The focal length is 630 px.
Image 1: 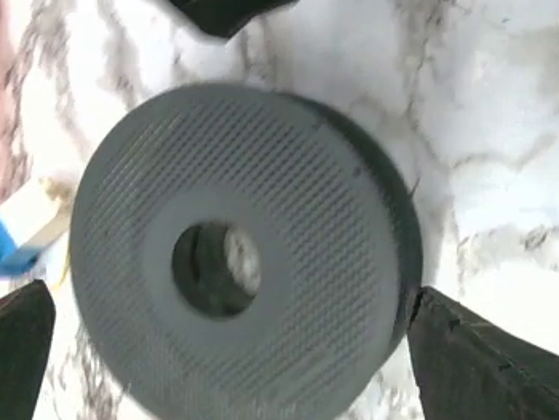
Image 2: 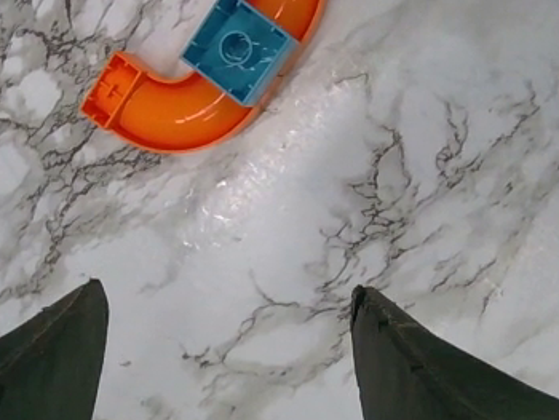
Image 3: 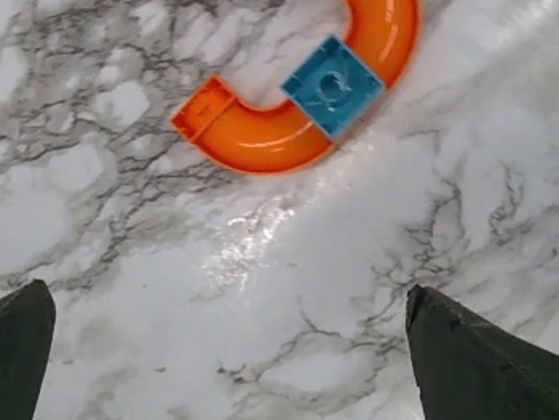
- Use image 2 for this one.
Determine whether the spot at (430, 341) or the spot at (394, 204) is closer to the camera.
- The spot at (430, 341)
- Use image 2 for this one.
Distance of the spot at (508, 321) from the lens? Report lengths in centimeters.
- 27.3 centimetres
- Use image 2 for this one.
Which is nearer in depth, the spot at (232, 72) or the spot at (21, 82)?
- The spot at (232, 72)
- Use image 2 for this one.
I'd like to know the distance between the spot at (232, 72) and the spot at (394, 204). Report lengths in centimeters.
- 9.0 centimetres
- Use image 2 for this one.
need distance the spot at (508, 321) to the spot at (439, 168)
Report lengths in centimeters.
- 7.4 centimetres
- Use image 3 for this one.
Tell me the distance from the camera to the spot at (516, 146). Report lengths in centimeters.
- 28.6 centimetres
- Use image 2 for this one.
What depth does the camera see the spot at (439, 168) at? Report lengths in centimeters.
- 26.7 centimetres
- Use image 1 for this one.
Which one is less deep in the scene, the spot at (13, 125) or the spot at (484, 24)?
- The spot at (484, 24)
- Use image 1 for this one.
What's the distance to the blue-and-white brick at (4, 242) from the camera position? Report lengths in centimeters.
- 42.9 centimetres
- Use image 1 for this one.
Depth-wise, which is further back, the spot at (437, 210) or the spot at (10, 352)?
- The spot at (437, 210)
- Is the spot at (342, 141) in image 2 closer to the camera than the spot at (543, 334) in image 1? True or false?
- True
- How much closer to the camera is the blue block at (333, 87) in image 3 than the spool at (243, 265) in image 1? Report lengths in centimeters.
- 13.0 centimetres
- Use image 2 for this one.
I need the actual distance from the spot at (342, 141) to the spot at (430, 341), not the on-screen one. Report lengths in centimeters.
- 17.2 centimetres
